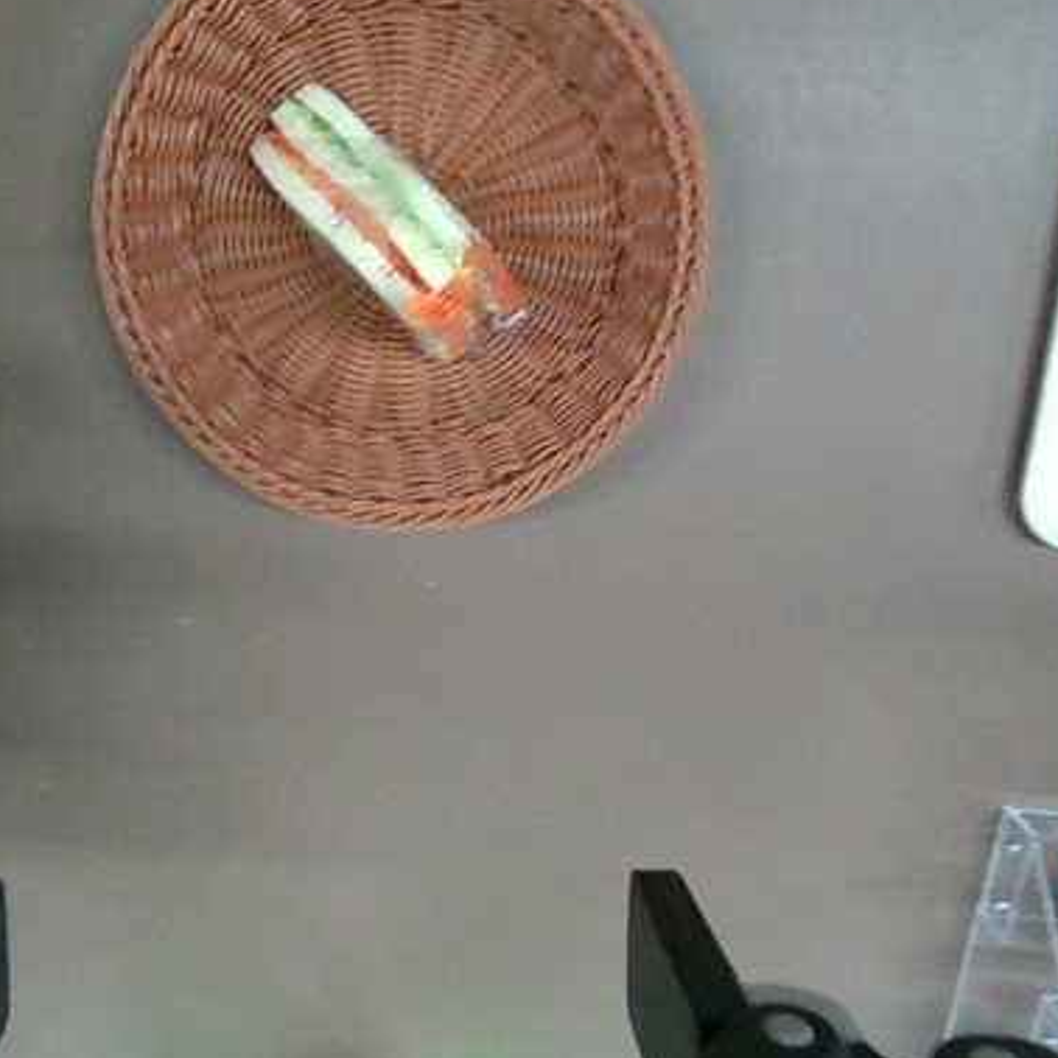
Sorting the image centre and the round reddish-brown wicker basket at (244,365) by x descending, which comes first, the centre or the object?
the centre
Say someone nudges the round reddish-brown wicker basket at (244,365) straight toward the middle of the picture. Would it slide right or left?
right
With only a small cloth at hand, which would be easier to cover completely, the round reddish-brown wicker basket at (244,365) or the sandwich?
the sandwich
